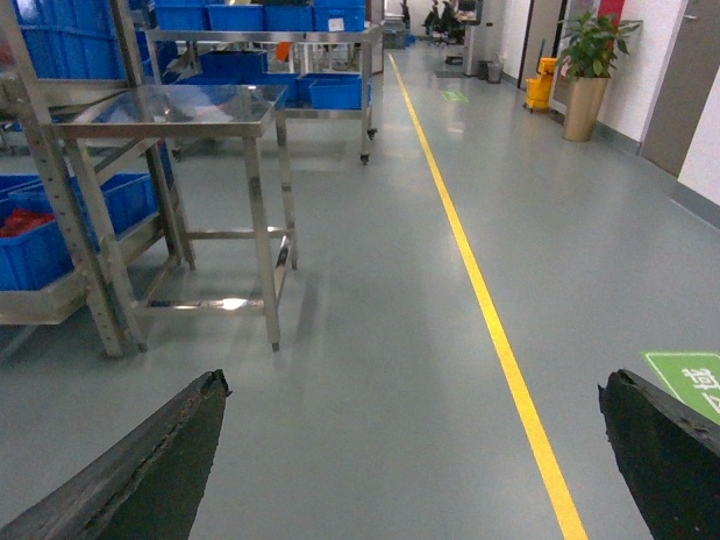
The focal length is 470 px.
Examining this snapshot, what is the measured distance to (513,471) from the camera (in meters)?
1.200

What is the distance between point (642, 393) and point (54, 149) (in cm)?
145.8

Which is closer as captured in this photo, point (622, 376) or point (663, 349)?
point (622, 376)

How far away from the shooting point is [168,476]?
0.076 metres

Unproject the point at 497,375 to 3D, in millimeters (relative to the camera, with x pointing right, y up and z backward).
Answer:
(448, -344, -1514)

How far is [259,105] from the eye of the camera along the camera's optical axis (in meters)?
1.431

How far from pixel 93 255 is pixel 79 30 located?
0.727m

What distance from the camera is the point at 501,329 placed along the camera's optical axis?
173.5 cm

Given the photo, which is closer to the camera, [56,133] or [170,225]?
[56,133]

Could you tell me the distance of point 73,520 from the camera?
0.200 feet

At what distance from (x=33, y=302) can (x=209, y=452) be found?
1483 millimetres

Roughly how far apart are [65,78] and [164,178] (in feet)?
1.657

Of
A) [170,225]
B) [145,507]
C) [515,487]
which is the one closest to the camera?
[145,507]

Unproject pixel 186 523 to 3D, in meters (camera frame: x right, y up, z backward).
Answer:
(-0.032, -0.046, -0.085)

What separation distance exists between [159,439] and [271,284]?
1433mm

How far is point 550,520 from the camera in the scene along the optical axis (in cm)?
108.0

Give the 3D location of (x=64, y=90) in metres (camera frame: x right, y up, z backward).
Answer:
(-0.809, 0.493, -1.302)

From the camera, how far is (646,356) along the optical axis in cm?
159.7

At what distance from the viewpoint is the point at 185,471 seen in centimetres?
8.2

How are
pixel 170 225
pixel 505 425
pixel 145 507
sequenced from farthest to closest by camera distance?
pixel 170 225
pixel 505 425
pixel 145 507

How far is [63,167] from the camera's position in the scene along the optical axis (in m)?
1.267

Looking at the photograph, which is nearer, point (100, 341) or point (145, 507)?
point (145, 507)

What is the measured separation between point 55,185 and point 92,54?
595 mm
